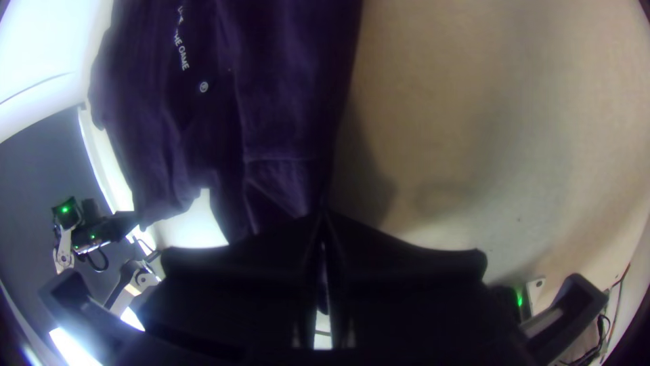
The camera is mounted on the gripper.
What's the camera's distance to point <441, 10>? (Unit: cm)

10.3 centimeters

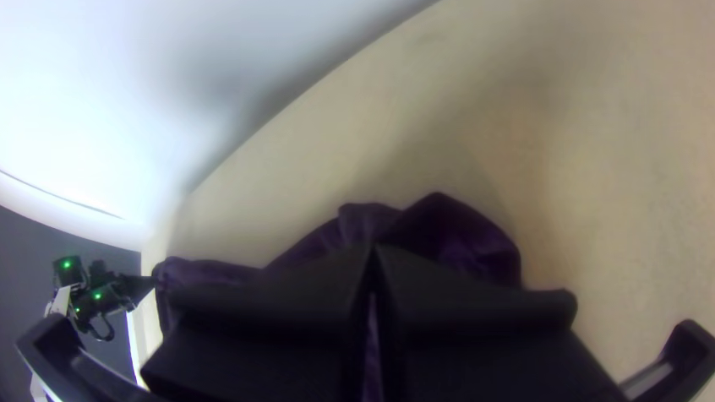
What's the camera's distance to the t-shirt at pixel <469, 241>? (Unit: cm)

14.7 centimeters

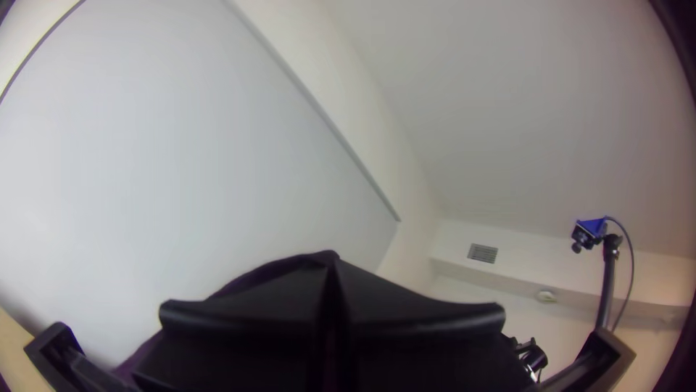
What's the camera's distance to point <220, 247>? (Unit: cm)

76.6 centimeters

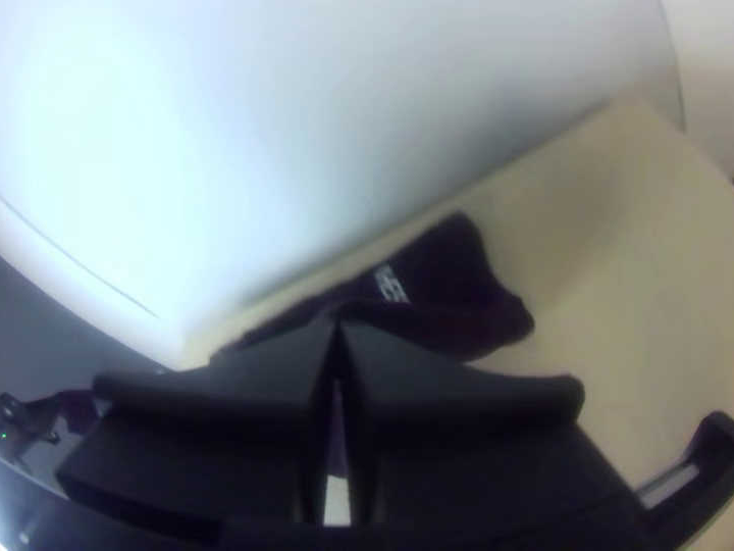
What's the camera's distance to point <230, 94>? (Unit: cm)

57.0 centimeters

